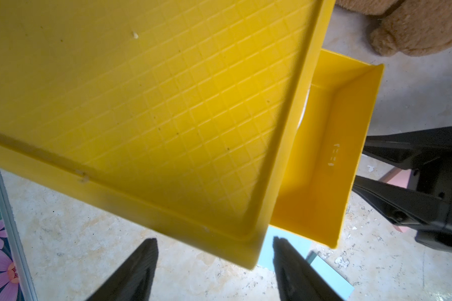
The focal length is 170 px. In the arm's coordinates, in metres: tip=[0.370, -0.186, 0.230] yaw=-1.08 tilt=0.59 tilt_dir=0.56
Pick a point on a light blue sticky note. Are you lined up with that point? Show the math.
Light blue sticky note: at (266, 259)
Where the gripper would land: (217, 246)
Error right in the image ≈ 0.076 m
Error up in the image ≈ -0.100 m
Image right, in the arm's axes = (cos(yaw), sin(yaw)) = (cos(-1.08), sin(-1.08)) = (0.471, -0.882)
Image up, in the arm's axes = (-sin(yaw), cos(yaw)) = (0.882, 0.471)
Move = error right × image right + error up × image up = 0.076 × (0.471, -0.882) + (-0.100) × (0.882, 0.471) = (-0.052, -0.114) m
New position = tip + move = (0.370, -0.186) + (-0.052, -0.114) = (0.318, -0.300) m
Distance to move = √((-0.052)² + (-0.114)²) = 0.125 m
Lined up (within 0.02 m)? 0.125 ≥ 0.02, so no
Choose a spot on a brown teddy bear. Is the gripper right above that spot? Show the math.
Brown teddy bear: at (404, 34)
Where the gripper would land: (217, 246)
Error right in the image ≈ 0.282 m
Error up in the image ≈ 0.236 m
Image right, in the arm's axes = (cos(yaw), sin(yaw)) = (cos(-1.08), sin(-1.08)) = (0.471, -0.882)
Image up, in the arm's axes = (-sin(yaw), cos(yaw)) = (0.882, 0.471)
Move = error right × image right + error up × image up = 0.282 × (0.471, -0.882) + 0.236 × (0.882, 0.471) = (0.341, -0.138) m
New position = tip + move = (0.370, -0.186) + (0.341, -0.138) = (0.711, -0.324) m
Distance to move = √(0.341² + (-0.138)²) = 0.368 m
Lined up (within 0.02 m)? 0.368 ≥ 0.02, so no
